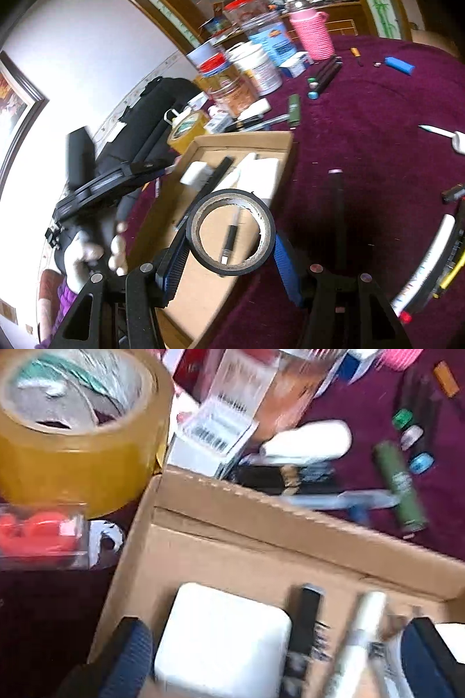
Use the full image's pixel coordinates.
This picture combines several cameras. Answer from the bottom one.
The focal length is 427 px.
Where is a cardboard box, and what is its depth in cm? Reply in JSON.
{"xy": [314, 528], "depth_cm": 21.5}
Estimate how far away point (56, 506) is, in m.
0.187
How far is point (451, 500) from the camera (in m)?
0.345
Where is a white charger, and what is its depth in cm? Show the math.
Location: (220, 657)
Endpoints: (164, 628), (281, 667)
Span in pixels = √((281 − 164)² + (667 − 628)²) = 123 px
Actual span ≈ 5.0 cm
Distance = focal length × actual span ÷ span in pixels = 427 × 5.0 ÷ 123 = 17.4 cm
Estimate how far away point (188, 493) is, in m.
0.200
